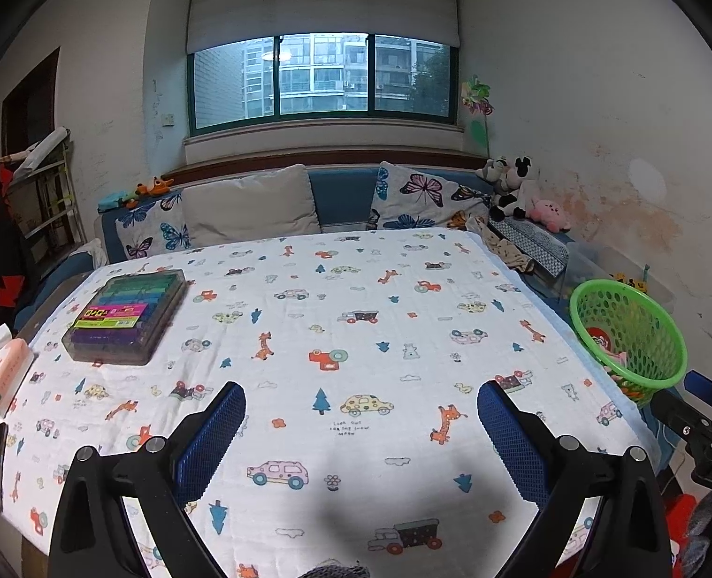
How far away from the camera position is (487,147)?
5.029ft

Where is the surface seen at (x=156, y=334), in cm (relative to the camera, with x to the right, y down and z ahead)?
(-29.4, 6.3, 34.9)

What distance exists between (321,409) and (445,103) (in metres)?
2.363

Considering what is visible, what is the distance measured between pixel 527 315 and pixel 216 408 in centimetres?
43.8

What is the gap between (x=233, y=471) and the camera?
20.1 cm

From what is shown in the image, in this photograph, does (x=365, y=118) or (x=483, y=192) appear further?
(x=365, y=118)

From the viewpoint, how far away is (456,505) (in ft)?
0.573

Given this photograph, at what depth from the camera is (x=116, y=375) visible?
283 millimetres

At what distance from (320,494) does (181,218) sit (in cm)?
130.3

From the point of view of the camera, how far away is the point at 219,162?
1.388 m

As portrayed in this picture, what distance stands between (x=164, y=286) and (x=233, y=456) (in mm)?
317

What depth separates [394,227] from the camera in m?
1.258

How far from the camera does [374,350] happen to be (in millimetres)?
339

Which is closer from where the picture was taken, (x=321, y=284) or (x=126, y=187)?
(x=321, y=284)

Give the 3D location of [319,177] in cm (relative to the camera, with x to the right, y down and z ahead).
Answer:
(-16.6, -51.5, 126.0)

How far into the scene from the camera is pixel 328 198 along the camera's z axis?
1294mm

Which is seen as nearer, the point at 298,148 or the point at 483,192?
the point at 483,192

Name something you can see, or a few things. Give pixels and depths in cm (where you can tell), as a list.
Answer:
- patterned tablecloth [360, 312]: 40.4 cm
- pink tissue pack [6, 373]
